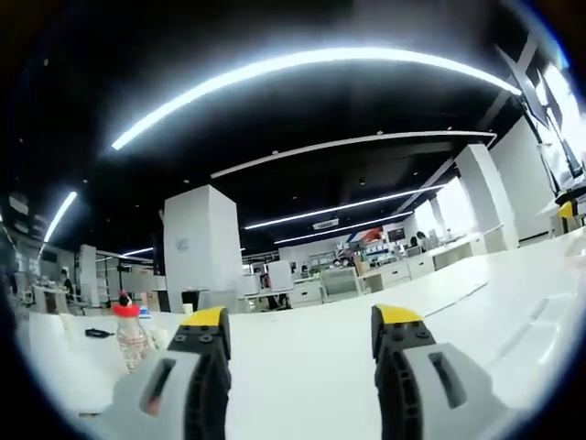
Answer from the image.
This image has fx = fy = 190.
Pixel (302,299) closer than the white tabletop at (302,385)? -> No.
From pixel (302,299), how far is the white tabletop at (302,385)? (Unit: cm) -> 219.4 centimetres.
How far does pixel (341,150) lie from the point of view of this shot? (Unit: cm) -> 310.8 centimetres.
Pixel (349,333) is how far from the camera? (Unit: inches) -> 19.4 inches.
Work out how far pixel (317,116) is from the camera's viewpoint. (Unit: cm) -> 236.4 centimetres.
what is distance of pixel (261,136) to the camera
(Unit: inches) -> 99.6 inches.
